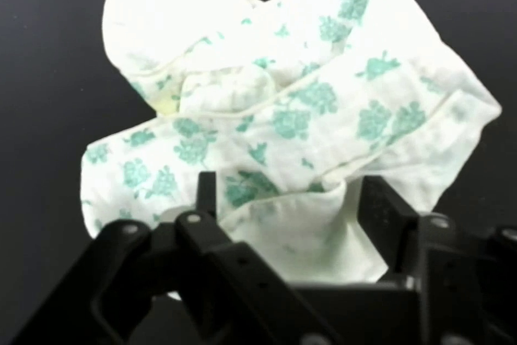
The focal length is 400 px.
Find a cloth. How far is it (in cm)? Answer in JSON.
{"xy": [309, 89], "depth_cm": 15.3}
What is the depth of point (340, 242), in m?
0.163
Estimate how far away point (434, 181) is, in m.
0.160
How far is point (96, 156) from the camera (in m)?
0.171
